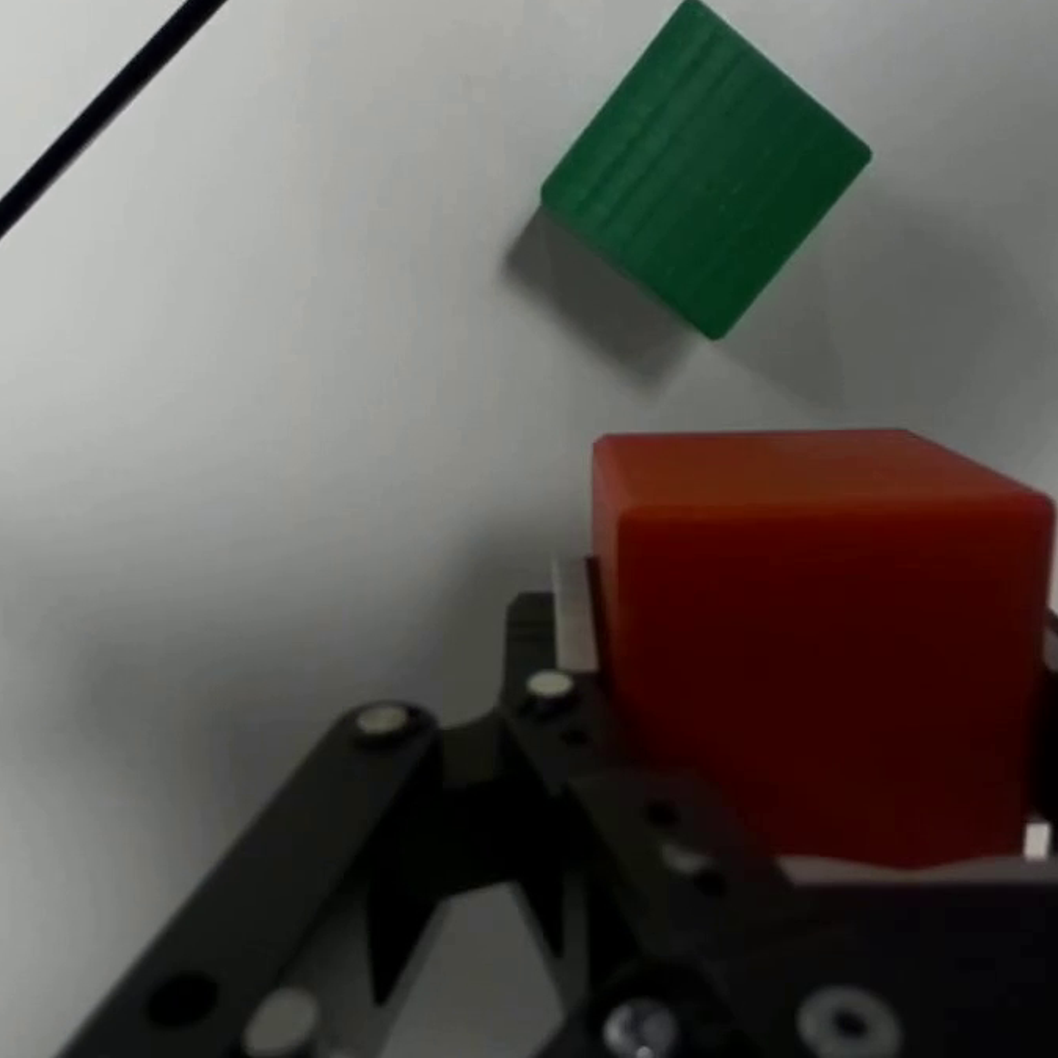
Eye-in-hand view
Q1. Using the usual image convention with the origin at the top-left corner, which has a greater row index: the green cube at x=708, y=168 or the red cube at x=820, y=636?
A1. the red cube

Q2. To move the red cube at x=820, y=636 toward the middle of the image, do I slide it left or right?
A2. left

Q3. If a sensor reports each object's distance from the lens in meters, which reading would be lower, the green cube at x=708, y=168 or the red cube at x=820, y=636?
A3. the red cube

